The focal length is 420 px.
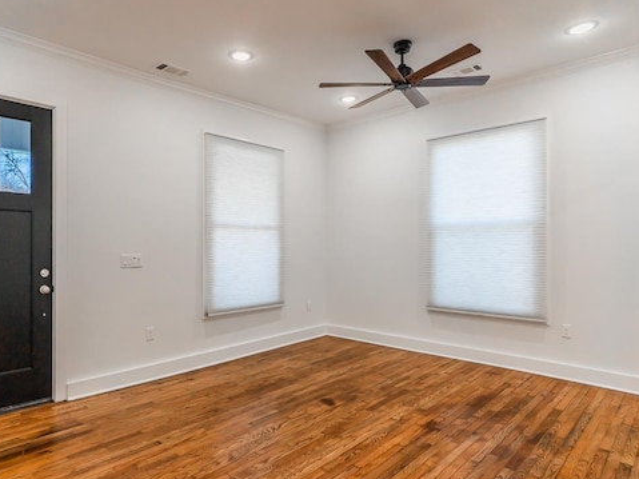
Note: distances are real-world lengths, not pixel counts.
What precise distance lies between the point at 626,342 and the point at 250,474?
3.54 m

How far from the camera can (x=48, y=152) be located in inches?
131

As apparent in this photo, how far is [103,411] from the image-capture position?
124 inches

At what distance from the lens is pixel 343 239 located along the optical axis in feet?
19.6

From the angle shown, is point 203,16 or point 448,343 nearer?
point 203,16

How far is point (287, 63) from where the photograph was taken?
395cm

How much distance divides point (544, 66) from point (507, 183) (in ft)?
3.76

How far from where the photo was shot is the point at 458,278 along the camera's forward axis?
4.96 metres

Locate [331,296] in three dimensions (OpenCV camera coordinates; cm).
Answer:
(15, 83, 613)

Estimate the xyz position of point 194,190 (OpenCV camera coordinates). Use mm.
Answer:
(-1359, -533, 4418)

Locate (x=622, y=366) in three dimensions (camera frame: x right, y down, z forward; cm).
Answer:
(269, 114, 402)

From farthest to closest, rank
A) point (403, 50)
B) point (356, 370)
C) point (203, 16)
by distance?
point (356, 370)
point (403, 50)
point (203, 16)

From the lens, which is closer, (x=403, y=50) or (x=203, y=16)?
(x=203, y=16)

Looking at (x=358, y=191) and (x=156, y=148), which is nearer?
(x=156, y=148)

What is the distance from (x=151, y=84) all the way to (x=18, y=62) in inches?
46.2

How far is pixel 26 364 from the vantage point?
10.4 feet

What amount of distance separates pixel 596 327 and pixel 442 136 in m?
2.51

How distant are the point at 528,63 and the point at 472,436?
3378 mm

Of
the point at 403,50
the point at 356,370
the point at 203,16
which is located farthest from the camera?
the point at 356,370

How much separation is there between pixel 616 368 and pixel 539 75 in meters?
2.87

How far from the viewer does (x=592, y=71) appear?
418 cm

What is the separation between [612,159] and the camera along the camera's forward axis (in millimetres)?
4090

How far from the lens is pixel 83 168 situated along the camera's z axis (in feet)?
11.6
